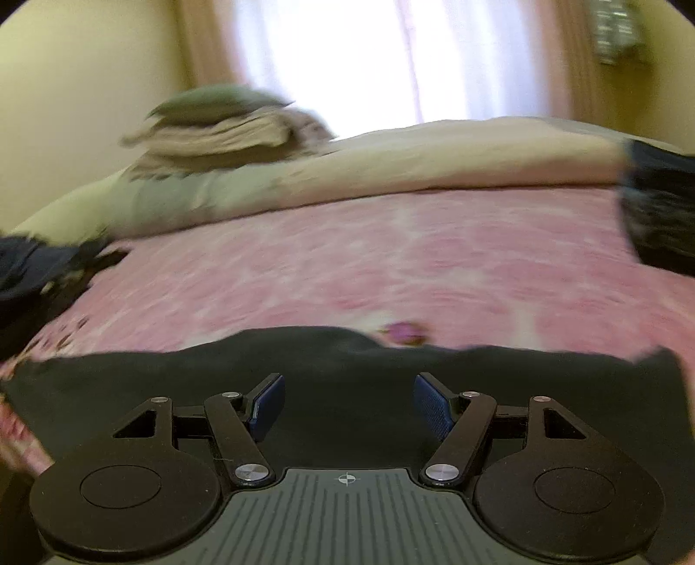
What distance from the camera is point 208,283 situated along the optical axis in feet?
1.70

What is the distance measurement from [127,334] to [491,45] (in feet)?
6.36

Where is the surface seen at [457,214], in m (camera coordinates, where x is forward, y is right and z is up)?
(0.557, 0.208, 0.153)

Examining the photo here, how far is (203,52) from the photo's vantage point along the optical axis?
1.38 m

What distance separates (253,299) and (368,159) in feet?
1.53

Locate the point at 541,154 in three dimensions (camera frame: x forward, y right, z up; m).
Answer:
(0.609, 0.465, 0.341)

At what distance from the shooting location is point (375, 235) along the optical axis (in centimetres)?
54.4

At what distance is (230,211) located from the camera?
0.81 meters

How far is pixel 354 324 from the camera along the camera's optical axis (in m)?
0.35

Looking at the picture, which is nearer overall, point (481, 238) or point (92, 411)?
point (92, 411)

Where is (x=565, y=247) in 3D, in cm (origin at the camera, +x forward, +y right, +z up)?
(39.7, 32.9, 7.6)

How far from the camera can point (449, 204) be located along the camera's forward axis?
0.61m

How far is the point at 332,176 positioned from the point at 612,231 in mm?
609

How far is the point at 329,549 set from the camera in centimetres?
3.9

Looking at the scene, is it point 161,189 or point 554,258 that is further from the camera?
point 161,189

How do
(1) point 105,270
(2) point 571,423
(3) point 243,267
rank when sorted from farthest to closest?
1. (1) point 105,270
2. (3) point 243,267
3. (2) point 571,423

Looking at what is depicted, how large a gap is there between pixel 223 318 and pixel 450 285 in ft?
0.96

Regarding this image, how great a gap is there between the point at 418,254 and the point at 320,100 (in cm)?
149.9

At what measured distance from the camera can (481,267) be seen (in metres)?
0.39

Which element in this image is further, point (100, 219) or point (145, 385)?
point (100, 219)

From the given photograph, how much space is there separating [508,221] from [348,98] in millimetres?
1402

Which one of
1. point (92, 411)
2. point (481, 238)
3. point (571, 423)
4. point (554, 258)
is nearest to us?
point (571, 423)

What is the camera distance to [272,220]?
28.92 inches
